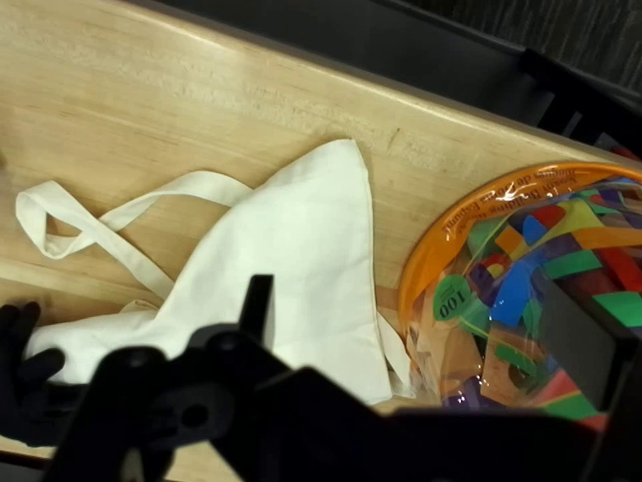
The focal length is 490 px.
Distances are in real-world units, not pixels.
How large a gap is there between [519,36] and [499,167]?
3.558 ft

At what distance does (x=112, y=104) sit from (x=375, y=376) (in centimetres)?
36.1

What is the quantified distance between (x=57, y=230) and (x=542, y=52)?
132.1cm

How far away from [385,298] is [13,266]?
36.2 centimetres

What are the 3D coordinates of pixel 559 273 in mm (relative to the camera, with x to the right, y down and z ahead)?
(156, 21, 320)

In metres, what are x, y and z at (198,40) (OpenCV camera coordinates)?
(-0.090, -0.147, 0.360)

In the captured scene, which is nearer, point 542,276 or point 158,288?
point 542,276

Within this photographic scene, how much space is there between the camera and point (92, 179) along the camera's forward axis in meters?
0.42

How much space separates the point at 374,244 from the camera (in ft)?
1.51

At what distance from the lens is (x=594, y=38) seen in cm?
131.4

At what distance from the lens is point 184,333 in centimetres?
40.6

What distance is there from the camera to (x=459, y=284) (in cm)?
41.0

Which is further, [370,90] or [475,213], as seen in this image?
[475,213]

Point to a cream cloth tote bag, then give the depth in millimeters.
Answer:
[306,261], 423 millimeters

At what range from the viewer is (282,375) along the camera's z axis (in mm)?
96

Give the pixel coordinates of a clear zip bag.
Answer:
(467, 207)

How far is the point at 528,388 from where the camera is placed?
0.32 metres

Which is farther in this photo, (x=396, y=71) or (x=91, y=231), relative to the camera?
(x=396, y=71)

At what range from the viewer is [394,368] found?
1.712 ft
